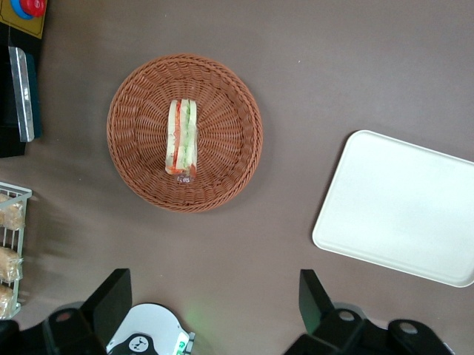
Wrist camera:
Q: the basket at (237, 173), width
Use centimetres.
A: 29.4 centimetres
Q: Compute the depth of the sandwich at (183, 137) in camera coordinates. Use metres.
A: 0.497 metres
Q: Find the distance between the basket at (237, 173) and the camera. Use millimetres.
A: 569 millimetres
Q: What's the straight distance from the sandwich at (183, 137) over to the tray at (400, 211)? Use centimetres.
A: 47.2 centimetres
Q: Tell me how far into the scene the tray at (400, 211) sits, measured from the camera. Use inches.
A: 23.8 inches
